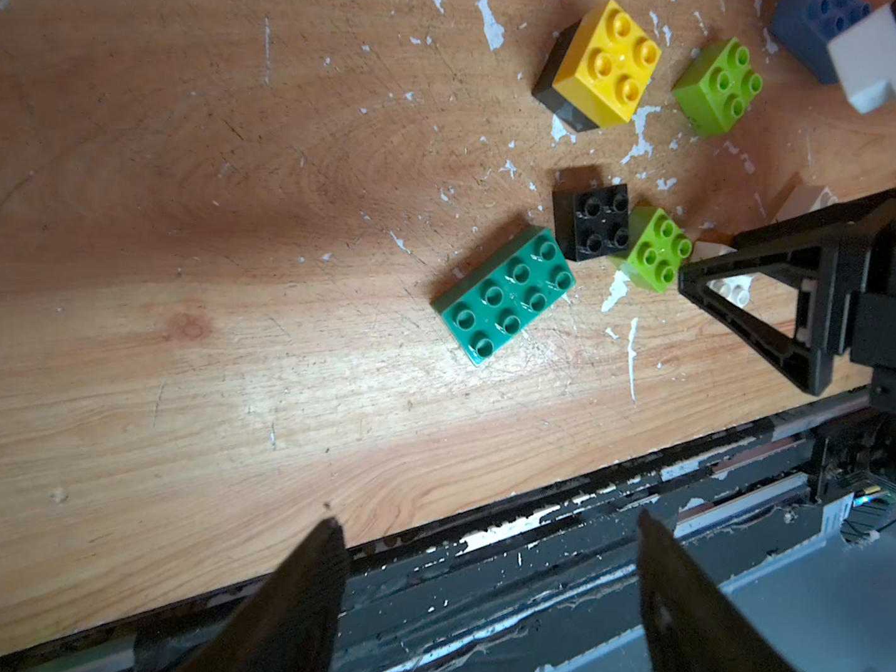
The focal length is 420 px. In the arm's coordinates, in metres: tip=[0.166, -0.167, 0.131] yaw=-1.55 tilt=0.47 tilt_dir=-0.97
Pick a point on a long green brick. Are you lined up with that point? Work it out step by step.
Long green brick: pixel (504, 294)
Spot straight below the gripper: (387, 361)
Gap right in the image ≈ 0.052 m
Gap up in the image ≈ 0.030 m
Image right, in the arm's axes = (cos(yaw), sin(yaw)) = (cos(-1.55), sin(-1.55)) = (0.021, -1.000)
Image up, in the arm's axes = (-sin(yaw), cos(yaw)) = (1.000, 0.021)
Move = gap right × image right + gap up × image up = 0.052 × (0.021, -1.000) + 0.030 × (1.000, 0.021) = (0.031, -0.051) m
New position = tip + move = (0.166, -0.167) + (0.031, -0.051) = (0.197, -0.218) m
Distance to move = √(0.031² + (-0.051)²) = 0.060 m
Lined up (within 0.02 m)? 0.060 ≥ 0.02, so no
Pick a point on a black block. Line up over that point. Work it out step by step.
Black block: pixel (587, 213)
Spot straight below the gripper: (387, 361)
Gap right in the image ≈ 0.095 m
Gap up in the image ≈ 0.064 m
Image right, in the arm's axes = (cos(yaw), sin(yaw)) = (cos(-1.55), sin(-1.55)) = (0.021, -1.000)
Image up, in the arm's axes = (-sin(yaw), cos(yaw)) = (1.000, 0.021)
Move = gap right × image right + gap up × image up = 0.095 × (0.021, -1.000) + 0.064 × (1.000, 0.021) = (0.066, -0.094) m
New position = tip + move = (0.166, -0.167) + (0.066, -0.094) = (0.232, -0.261) m
Distance to move = √(0.066² + (-0.094)²) = 0.115 m
Lined up before the move (within 0.02 m)? 0.115 ≥ 0.02, so no
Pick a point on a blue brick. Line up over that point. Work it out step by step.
Blue brick: pixel (822, 7)
Spot straight below the gripper: (387, 361)
Gap right in the image ≈ 0.245 m
Gap up in the image ≈ 0.168 m
Image right, in the arm's axes = (cos(yaw), sin(yaw)) = (cos(-1.55), sin(-1.55)) = (0.021, -1.000)
Image up, in the arm's axes = (-sin(yaw), cos(yaw)) = (1.000, 0.021)
Move = gap right × image right + gap up × image up = 0.245 × (0.021, -1.000) + 0.168 × (1.000, 0.021) = (0.173, -0.241) m
New position = tip + move = (0.166, -0.167) + (0.173, -0.241) = (0.339, -0.408) m
Distance to move = √(0.173² + (-0.241)²) = 0.297 m
Lined up before the move (within 0.02 m)? 0.297 ≥ 0.02, so no
